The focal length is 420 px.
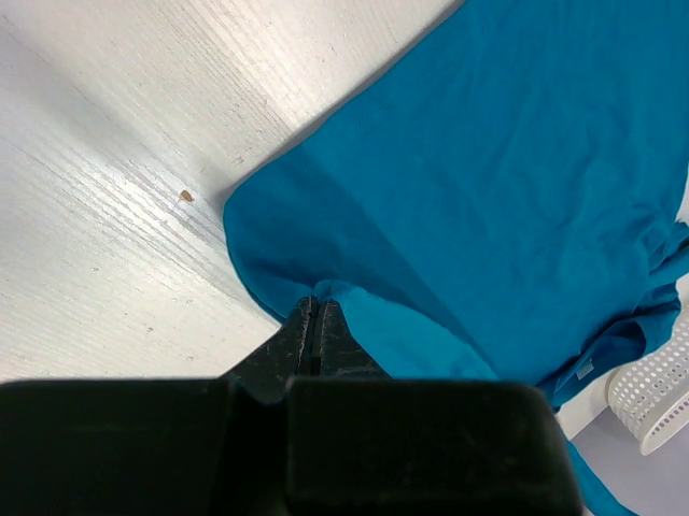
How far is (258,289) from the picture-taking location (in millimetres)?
238

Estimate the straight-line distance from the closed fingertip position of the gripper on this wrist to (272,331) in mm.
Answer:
131

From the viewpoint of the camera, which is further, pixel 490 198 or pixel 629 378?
pixel 629 378

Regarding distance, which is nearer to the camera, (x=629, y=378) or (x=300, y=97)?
(x=300, y=97)

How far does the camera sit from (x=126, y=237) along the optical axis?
19.6 centimetres

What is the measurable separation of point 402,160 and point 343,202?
42 millimetres

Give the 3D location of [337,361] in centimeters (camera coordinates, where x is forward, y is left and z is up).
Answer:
(8.9, 0.0, -2.1)

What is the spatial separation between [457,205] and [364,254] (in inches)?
2.90

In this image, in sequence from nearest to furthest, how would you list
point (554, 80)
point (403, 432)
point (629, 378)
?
point (403, 432) < point (554, 80) < point (629, 378)

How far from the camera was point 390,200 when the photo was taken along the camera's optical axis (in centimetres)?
25.3

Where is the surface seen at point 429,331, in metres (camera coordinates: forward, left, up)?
(0.350, -0.077, -0.058)

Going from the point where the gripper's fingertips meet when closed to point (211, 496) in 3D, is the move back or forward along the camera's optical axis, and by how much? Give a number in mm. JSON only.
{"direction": "back", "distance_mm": 113}

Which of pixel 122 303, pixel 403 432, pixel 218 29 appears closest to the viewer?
pixel 403 432

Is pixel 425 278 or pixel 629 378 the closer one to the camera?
pixel 425 278

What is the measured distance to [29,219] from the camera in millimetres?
173

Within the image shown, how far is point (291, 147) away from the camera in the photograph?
210 millimetres

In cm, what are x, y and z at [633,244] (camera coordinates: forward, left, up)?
(43.2, -30.7, 1.8)

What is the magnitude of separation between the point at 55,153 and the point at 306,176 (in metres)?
0.109

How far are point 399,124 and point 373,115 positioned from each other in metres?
0.019

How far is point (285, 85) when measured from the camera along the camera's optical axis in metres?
0.192

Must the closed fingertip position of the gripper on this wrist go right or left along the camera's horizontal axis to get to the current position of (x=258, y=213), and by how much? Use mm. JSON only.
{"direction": "left", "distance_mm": 34}

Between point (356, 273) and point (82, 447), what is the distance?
244mm

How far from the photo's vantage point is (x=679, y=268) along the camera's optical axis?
0.495 meters

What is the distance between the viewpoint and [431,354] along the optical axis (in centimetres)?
36.7

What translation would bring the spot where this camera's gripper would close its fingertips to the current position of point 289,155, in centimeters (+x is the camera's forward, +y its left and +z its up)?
(5.9, 1.8, 7.0)

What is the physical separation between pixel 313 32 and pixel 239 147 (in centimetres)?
6.1

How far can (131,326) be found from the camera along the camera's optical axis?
222 mm
